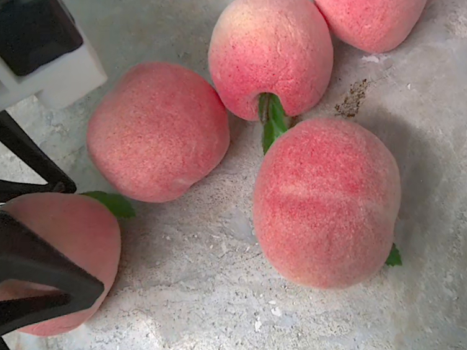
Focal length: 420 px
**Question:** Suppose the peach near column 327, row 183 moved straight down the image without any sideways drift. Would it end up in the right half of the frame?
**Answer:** Yes.

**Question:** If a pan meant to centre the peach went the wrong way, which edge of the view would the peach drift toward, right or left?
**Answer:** Right.

